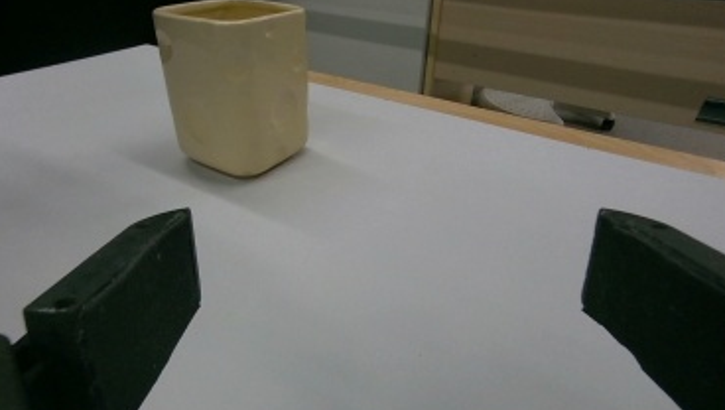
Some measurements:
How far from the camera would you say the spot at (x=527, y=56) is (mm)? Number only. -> 1354
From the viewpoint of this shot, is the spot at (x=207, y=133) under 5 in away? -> no
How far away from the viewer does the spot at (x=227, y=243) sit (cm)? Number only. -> 24.6
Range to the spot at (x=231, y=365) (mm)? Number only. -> 179
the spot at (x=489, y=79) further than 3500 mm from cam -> no
